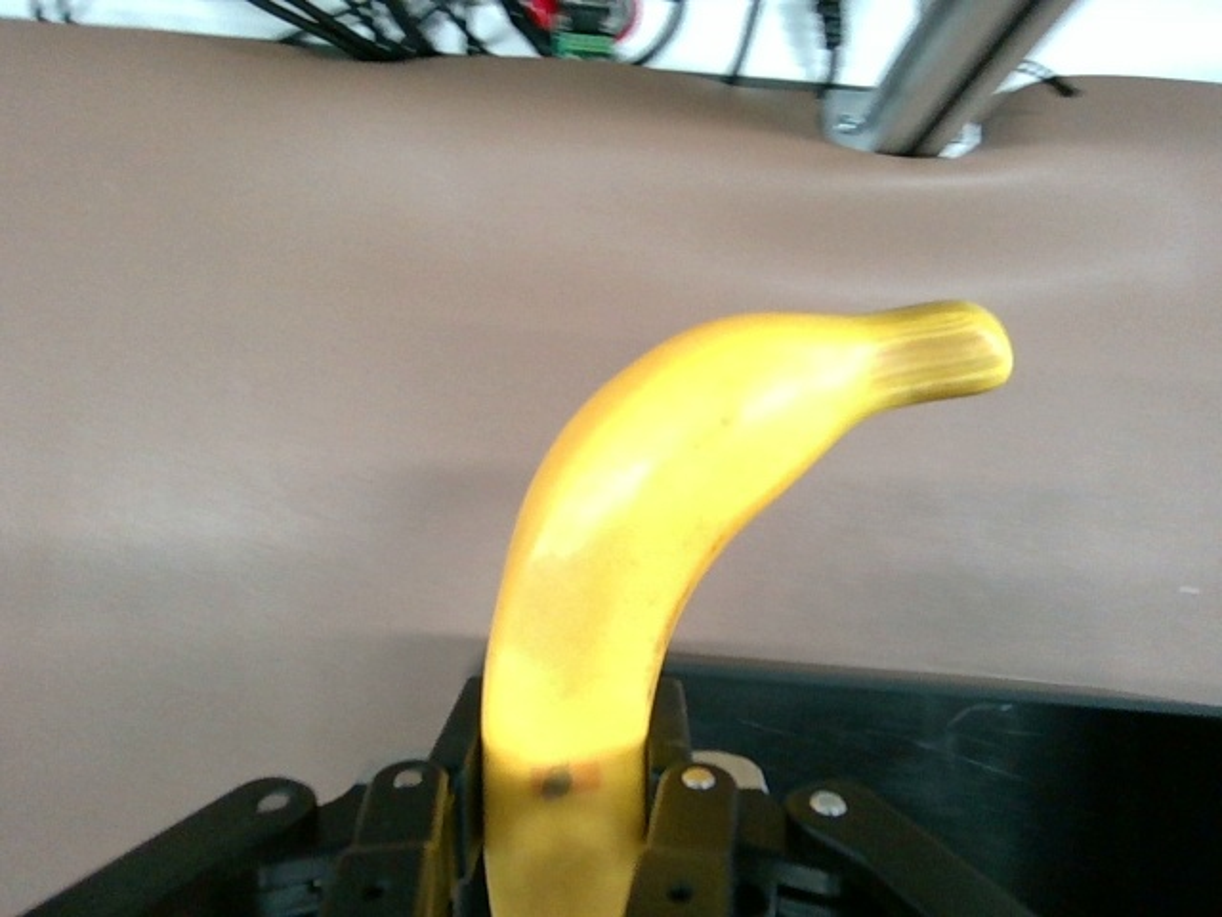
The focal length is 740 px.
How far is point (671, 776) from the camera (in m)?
0.119
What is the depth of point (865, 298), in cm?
38.7
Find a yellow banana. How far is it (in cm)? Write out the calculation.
Position in the image: (711, 425)
Endpoints: (485, 821), (847, 317)
Size in the image = √((847 - 485)² + (821 - 317)²) = 621 px
Physical size ≈ 11.3 cm
Depth = focal length × physical size / size in the image = 740 × 11.3 / 621 = 13.5 cm
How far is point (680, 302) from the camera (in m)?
0.381
